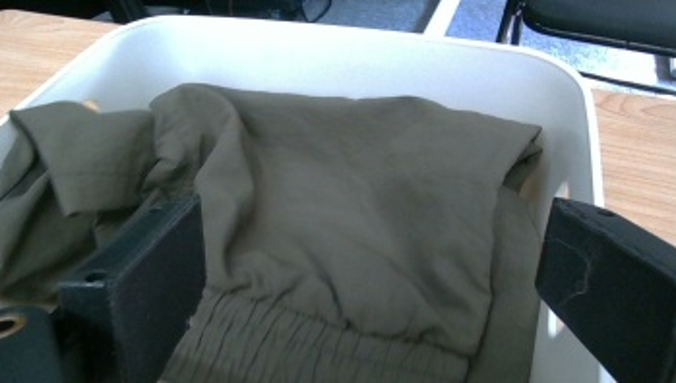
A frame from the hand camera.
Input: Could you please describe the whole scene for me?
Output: A white plastic bin sits on a wood-grain tabletop, holding crumpled olive-green fabric with a gathered section near the front. Dark gripper fingers reach in from the left and right edges. Behind the table, parts of black chairs and a bluish floor can be seen.
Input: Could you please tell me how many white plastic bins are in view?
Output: There is one white plastic bin in view.
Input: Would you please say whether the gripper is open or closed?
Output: It is open.
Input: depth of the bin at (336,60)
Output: 25.3 cm.
